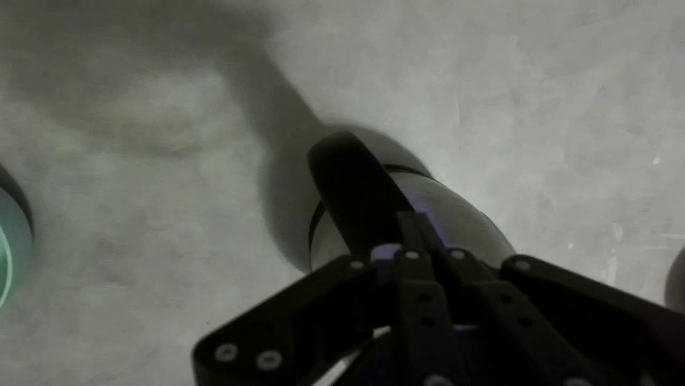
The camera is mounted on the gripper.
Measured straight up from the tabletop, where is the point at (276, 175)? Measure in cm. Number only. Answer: 0.0
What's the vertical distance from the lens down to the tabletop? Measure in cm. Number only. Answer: 38.4
